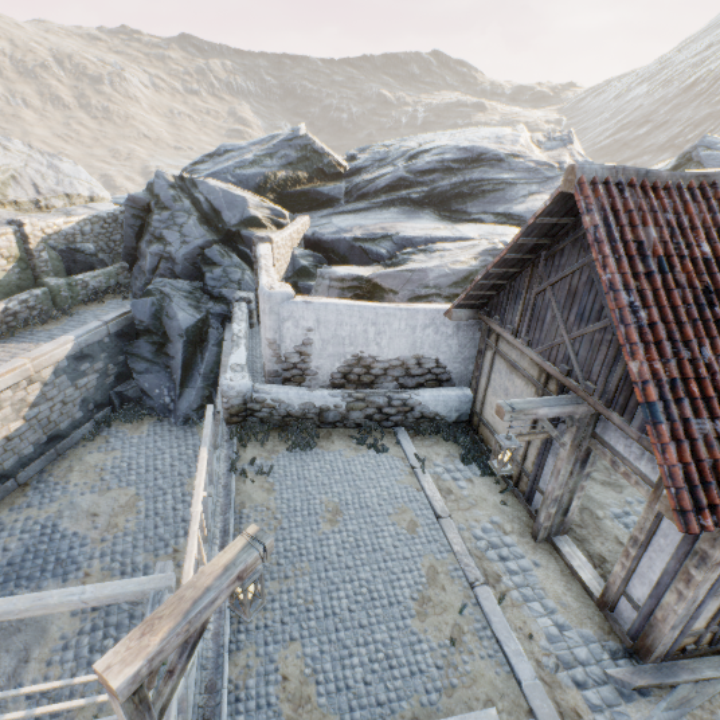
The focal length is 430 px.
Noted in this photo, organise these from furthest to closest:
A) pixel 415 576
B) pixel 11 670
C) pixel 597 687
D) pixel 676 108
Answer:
1. pixel 676 108
2. pixel 11 670
3. pixel 415 576
4. pixel 597 687

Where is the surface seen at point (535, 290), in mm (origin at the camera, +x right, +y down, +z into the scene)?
(2977, -1168, 7375)

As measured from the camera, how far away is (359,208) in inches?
849

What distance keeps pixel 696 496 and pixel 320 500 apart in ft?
19.5

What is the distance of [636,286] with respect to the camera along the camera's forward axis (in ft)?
16.8

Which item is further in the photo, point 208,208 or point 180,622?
point 208,208

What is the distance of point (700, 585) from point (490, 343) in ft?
17.7

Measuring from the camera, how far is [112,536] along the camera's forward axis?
36.6ft

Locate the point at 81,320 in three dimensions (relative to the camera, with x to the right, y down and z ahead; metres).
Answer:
(-10.17, -1.43, 15.65)

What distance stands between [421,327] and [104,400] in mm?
12496

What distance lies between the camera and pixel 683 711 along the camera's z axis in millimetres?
5335

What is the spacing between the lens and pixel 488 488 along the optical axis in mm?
8851

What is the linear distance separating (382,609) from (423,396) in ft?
16.3

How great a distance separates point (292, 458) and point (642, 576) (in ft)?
21.3

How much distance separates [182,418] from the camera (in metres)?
15.7

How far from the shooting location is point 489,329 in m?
9.44

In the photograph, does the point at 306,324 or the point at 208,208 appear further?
the point at 208,208

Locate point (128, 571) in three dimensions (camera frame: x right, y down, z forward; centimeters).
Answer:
(-566, 518, 1028)

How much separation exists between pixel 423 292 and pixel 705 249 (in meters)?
7.68

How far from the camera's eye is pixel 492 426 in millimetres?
9536

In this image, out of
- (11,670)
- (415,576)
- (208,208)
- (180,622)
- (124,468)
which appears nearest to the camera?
(180,622)

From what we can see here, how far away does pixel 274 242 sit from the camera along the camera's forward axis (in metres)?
15.0

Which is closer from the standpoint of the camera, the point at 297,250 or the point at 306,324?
the point at 306,324
